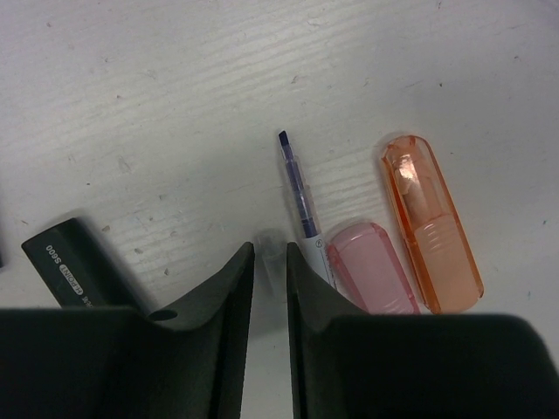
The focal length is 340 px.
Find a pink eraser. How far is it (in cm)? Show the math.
Pixel: (362, 255)
Edges: (346, 286), (399, 263)
Size in the image = sqrt((399 - 346)^2 + (286 - 263)^2) = 58 px
Actual size: about 2.5 cm
Depth = focal length * actual size / size in the image = 340 * 2.5 / 58 = 14.7 cm
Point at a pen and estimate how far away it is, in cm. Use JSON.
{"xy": [313, 244], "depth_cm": 15.0}
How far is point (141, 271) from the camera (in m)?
0.151
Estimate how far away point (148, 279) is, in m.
0.152
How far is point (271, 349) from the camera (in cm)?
16.5
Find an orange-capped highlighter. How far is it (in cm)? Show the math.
Pixel: (445, 268)
Edges: (403, 233), (457, 214)
Size in the image = sqrt((457 - 403)^2 + (233 - 214)^2) = 57 px
Actual size: about 2.4 cm
Depth = focal length * actual size / size in the image = 340 * 2.4 / 57 = 14.3 cm
